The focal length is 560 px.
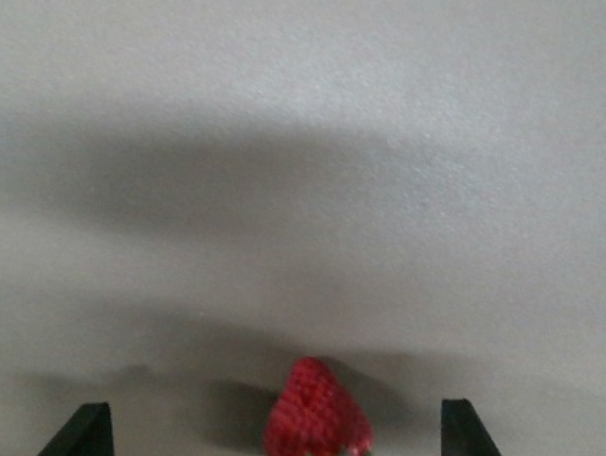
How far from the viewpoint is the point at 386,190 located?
162mm

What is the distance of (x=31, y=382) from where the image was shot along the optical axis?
170 mm

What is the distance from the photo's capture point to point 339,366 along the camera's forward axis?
0.172 m

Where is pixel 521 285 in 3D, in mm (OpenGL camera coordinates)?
(65, -17, -167)

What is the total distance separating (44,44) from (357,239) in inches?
4.10

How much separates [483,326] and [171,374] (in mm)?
95

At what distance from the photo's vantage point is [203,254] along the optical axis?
16.5cm

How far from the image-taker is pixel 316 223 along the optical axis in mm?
164

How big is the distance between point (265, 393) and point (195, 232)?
0.175 ft

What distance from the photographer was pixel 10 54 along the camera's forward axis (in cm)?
15.4

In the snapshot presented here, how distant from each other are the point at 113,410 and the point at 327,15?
13.3cm

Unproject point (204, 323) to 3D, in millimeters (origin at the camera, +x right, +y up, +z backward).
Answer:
(-29, -28, -169)

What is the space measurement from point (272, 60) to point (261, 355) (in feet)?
0.285

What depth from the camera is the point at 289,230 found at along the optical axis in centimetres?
16.4

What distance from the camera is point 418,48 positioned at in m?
0.157

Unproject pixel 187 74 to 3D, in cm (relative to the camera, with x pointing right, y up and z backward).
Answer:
(-3.3, 4.3, -15.7)

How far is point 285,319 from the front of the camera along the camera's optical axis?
169mm

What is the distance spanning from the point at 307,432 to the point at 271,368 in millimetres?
24
